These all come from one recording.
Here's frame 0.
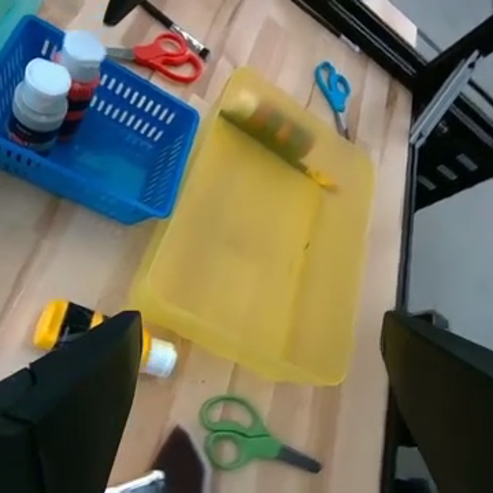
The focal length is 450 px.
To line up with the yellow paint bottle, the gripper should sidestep left.
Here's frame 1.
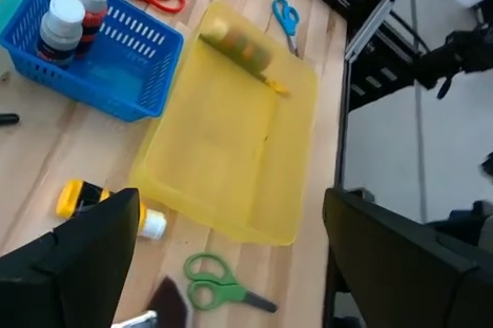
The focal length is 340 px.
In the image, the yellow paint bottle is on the left.
